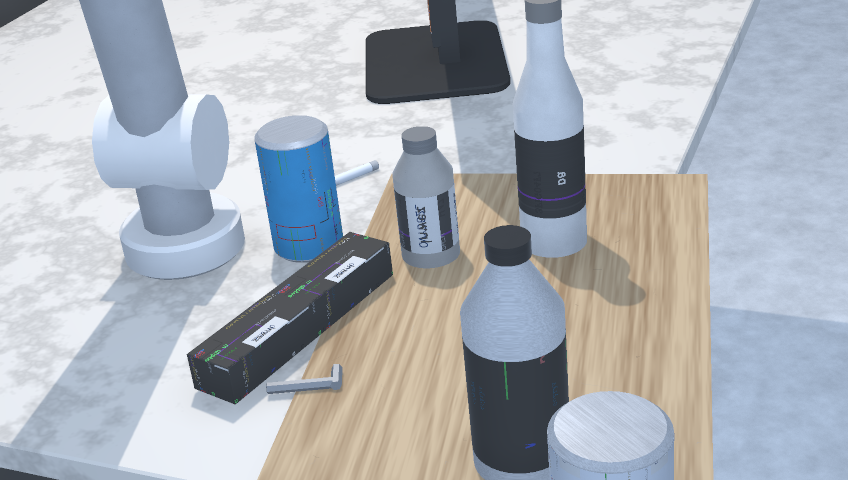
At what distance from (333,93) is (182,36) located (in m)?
0.328

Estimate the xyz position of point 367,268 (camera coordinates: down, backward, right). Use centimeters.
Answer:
(2.5, -107.9, -4.9)

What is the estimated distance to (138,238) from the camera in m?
1.151

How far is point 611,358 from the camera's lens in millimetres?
979

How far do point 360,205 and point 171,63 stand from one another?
0.835 ft

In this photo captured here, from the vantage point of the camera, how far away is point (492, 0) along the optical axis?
5.640 feet

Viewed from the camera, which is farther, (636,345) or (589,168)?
(589,168)

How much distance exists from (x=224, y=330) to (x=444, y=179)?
0.232 meters

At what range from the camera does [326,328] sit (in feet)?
3.440

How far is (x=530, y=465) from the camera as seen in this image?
0.847 meters

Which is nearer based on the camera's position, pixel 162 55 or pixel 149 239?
pixel 162 55

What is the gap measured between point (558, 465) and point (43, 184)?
2.660 feet

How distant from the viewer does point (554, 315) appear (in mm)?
805

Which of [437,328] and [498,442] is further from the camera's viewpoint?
[437,328]

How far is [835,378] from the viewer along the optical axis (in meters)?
2.248

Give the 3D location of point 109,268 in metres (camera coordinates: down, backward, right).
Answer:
(0.027, -1.178, -0.296)

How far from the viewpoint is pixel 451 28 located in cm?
149.1
